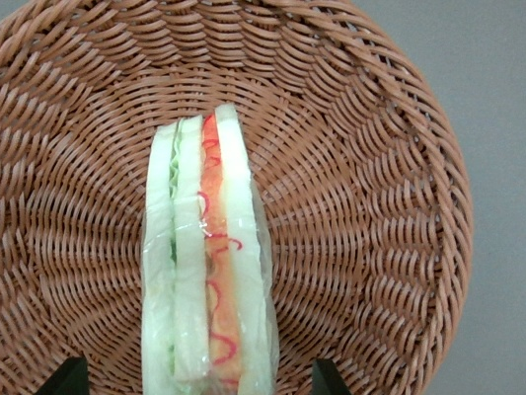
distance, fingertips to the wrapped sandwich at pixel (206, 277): 42mm
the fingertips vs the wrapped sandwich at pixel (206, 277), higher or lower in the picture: lower
